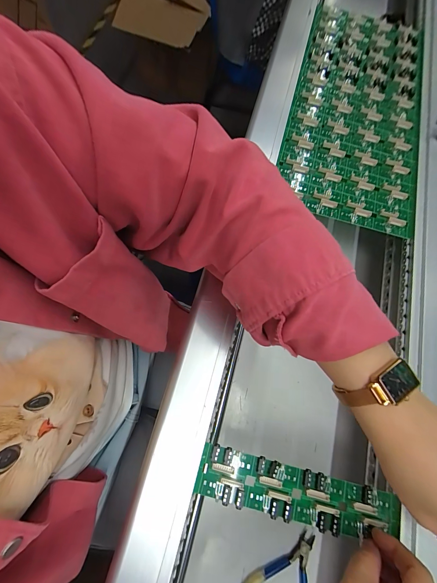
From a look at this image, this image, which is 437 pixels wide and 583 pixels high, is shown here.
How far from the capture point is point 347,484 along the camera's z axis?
23.8 centimetres

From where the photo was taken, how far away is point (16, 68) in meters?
0.123

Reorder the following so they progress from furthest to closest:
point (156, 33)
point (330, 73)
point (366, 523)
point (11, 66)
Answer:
point (156, 33), point (330, 73), point (366, 523), point (11, 66)

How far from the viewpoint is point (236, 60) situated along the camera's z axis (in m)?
0.842

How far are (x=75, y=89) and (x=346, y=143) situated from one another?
1.186 ft

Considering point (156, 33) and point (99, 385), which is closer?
point (99, 385)

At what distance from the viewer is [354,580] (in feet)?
0.582

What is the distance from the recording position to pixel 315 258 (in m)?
0.170

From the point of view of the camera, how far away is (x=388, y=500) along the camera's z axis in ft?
0.779

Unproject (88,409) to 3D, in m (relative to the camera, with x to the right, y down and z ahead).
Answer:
(-0.133, 0.122, 0.262)

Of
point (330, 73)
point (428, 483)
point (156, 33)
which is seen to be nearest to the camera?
point (428, 483)

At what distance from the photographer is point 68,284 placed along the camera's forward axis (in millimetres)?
167

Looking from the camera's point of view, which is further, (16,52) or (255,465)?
(255,465)

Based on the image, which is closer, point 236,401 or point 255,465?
point 255,465

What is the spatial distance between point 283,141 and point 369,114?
5.29 inches

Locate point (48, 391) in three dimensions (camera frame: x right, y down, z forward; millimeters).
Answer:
(-124, 74, 187)

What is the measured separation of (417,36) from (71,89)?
60.5 centimetres

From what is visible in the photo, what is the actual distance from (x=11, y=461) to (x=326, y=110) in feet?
1.753

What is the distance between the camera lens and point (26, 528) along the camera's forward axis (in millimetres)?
173

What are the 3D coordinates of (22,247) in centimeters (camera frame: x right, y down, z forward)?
(-10.8, -2.4, 14.5)

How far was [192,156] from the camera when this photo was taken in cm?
17.2

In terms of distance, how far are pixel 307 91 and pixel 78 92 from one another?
1.274 ft

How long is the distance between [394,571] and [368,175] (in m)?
0.411
